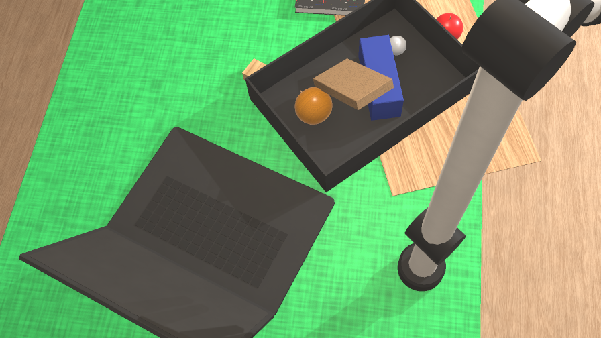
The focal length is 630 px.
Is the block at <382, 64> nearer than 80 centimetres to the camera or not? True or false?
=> false
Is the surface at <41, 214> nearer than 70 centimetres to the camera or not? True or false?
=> false
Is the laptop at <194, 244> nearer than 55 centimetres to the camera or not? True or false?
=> false
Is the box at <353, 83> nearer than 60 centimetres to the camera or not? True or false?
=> false
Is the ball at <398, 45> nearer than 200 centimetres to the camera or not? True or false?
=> true
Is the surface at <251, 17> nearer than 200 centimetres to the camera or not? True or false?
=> true
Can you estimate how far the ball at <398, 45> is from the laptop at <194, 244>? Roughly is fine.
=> 56 centimetres
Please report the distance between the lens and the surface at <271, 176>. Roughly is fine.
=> 120 centimetres
